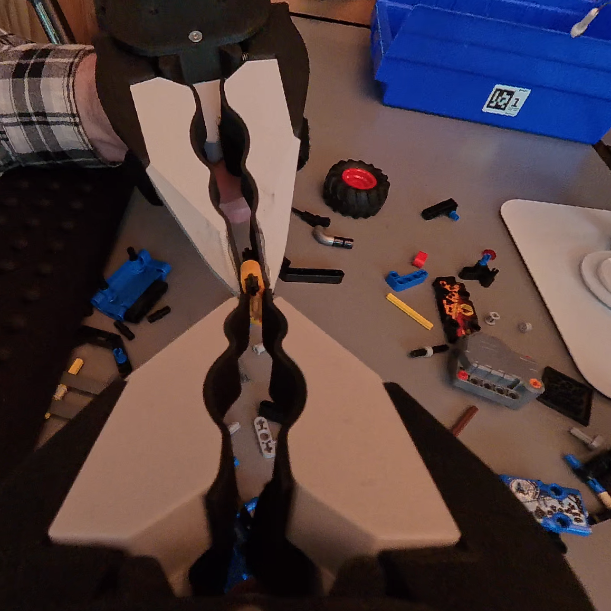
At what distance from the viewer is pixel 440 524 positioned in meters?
0.066

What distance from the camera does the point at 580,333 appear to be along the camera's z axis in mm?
344

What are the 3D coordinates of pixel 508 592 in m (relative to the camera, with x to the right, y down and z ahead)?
(0.027, 0.039, 0.058)

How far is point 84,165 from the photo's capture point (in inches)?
12.52

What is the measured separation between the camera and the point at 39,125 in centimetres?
28.4

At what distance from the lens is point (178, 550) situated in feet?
0.208

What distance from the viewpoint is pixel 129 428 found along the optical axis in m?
0.077

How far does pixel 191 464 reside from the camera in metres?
0.071

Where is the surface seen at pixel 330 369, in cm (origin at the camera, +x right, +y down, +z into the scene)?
(0.5, 1.6, 9.8)

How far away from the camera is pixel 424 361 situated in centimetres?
29.8

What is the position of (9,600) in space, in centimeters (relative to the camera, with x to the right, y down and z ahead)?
(-3.9, 3.9, 4.8)

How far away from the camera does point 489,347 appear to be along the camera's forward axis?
0.286 meters
